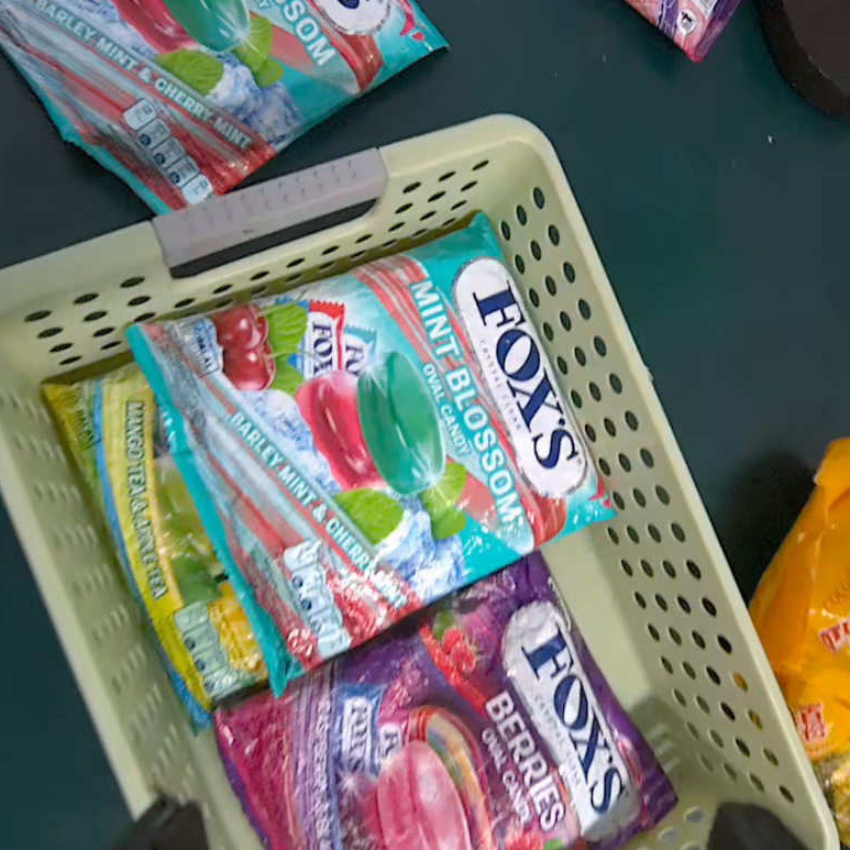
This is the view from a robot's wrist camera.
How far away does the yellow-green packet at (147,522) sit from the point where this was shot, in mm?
267
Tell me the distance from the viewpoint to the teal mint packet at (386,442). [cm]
27.5
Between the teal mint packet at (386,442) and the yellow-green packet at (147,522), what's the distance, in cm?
9.0
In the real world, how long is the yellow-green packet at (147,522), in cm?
12.0
